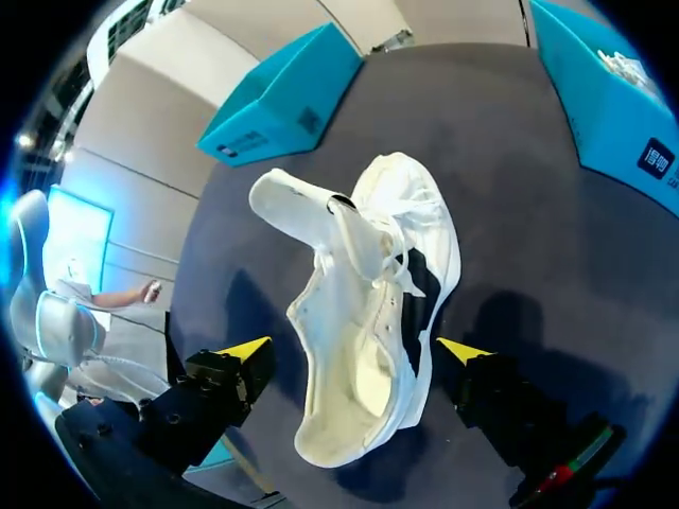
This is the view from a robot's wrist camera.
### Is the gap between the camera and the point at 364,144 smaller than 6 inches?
No.

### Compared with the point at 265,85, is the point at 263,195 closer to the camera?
Yes.

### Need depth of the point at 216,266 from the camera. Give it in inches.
Around 17.9 inches.

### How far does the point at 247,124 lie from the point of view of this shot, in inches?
Approximately 12.1 inches.

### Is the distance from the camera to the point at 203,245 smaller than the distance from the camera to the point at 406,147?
No.

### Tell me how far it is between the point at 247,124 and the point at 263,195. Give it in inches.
About 13.0 inches, straight-line.

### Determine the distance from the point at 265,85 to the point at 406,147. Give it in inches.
Looks like 23.2 inches.

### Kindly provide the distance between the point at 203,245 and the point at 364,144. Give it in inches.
Approximately 20.4 inches.

